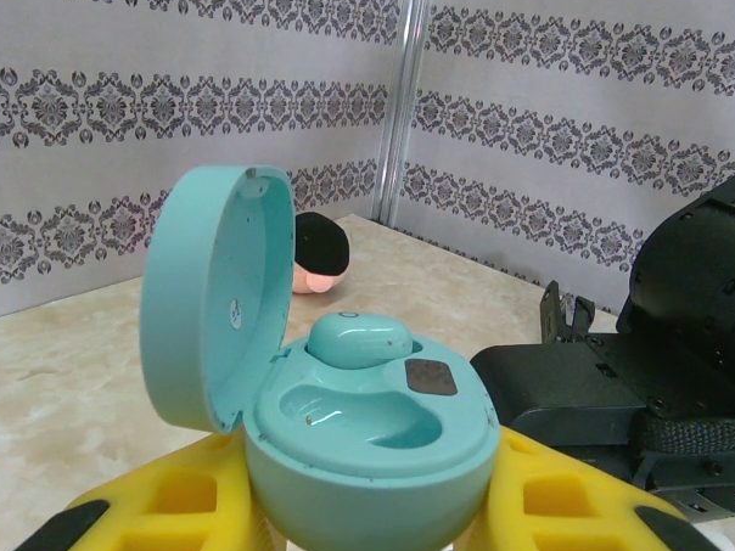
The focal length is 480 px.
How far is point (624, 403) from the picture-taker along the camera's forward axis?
161 mm

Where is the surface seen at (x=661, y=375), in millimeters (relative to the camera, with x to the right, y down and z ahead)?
(111, 38, 179)

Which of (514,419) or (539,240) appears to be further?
(539,240)

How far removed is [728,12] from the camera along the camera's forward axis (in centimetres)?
58.7

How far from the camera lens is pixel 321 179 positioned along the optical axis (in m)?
0.81

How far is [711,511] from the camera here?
0.586 ft

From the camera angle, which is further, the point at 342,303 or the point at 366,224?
the point at 366,224

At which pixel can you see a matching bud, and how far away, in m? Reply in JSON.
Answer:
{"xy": [355, 338], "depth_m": 0.090}

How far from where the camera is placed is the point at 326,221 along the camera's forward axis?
60.6cm

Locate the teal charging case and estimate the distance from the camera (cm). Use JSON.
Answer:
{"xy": [374, 451], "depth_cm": 6.1}

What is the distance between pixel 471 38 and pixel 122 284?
65.0cm

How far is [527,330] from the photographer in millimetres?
611

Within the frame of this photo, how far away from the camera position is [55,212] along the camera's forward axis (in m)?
0.49

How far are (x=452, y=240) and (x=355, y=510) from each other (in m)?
0.87

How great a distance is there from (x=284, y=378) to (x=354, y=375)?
0.01 m

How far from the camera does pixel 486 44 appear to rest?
2.535 ft

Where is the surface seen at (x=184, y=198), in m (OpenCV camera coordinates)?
(-0.023, -0.010, 0.060)

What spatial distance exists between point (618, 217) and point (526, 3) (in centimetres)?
35.2

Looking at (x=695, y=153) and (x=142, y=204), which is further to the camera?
(x=695, y=153)
